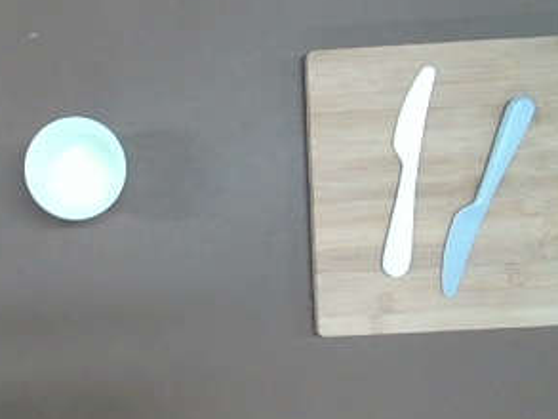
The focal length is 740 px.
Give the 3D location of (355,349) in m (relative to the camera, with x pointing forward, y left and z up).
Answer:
(0.648, -0.064, -0.122)

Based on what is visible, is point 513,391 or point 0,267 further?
point 513,391

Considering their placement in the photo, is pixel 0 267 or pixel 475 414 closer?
pixel 0 267

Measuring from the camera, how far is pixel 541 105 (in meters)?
0.658

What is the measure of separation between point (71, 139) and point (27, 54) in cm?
10.9

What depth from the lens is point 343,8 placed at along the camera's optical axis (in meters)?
0.650

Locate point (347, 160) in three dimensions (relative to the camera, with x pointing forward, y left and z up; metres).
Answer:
(0.638, -0.054, 0.039)

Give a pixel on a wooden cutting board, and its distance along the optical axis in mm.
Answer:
(507, 181), 653 mm

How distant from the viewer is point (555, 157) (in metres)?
0.659

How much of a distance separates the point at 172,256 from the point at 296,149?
139mm

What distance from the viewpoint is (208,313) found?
2.076ft

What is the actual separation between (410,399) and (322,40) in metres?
0.316

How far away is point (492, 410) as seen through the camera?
66.3 centimetres

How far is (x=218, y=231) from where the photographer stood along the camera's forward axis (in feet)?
2.082

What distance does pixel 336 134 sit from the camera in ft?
2.089

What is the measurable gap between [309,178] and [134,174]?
0.149 meters

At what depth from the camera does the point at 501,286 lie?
654mm

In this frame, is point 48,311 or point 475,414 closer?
point 48,311
